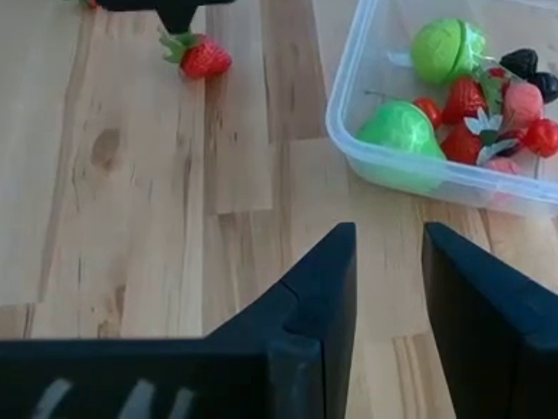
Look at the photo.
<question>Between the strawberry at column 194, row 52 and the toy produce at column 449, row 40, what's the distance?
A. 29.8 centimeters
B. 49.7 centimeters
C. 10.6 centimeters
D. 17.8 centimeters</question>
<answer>D.</answer>
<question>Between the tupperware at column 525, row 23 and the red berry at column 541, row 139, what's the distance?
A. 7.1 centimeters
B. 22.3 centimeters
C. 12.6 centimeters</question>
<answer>C.</answer>
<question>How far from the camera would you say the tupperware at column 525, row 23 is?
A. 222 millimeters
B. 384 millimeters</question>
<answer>B.</answer>
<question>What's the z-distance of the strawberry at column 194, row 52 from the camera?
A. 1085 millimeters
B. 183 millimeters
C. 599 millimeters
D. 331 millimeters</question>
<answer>D.</answer>
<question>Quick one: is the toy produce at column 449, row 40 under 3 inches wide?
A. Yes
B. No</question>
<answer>A.</answer>
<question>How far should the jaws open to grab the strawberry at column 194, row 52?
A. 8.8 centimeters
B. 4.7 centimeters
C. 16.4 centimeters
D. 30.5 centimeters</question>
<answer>B.</answer>
